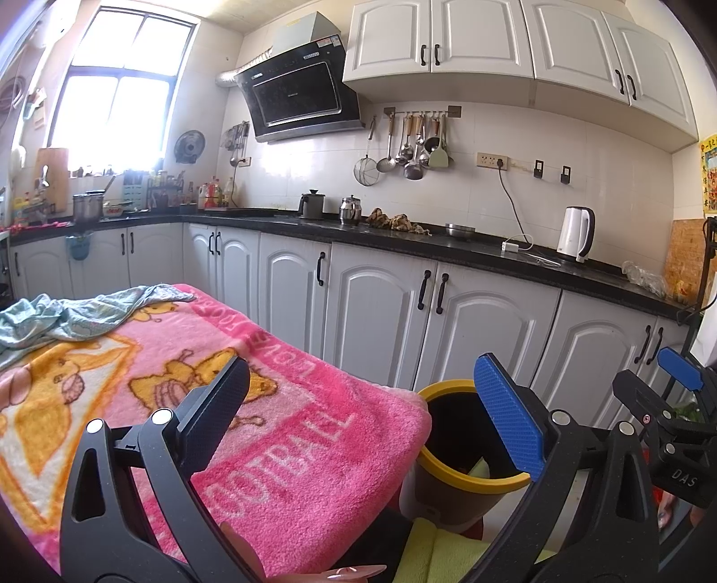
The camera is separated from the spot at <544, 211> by 105.5 centimeters.
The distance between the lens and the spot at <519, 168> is 107.7 centimeters.
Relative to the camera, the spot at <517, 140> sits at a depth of 104.6 centimeters.
